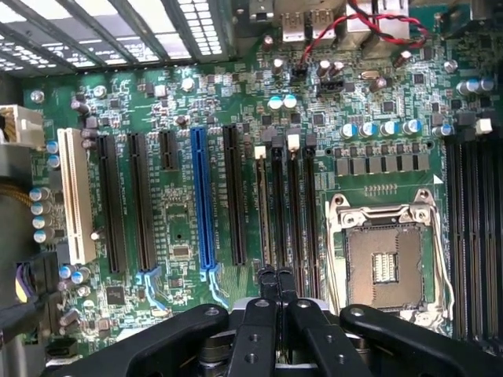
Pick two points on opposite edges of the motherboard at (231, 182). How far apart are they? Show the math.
Physical span ≈ 26.7 cm
Endpoints: (34, 194), (446, 170)
Span in pixels = √((446 − 34)² + (194 − 170)²) = 413 px
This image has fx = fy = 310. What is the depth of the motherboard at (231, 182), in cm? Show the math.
Depth = focal length × physical span ÷ span in pixels = 310 × 26.7 ÷ 413 = 20.0 cm
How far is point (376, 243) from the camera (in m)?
0.202
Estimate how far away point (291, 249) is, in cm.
20.3
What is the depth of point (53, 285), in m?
0.201
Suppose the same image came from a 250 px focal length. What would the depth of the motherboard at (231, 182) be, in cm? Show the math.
Depth = focal length × physical span ÷ span in pixels = 250 × 26.7 ÷ 413 = 16.2 cm
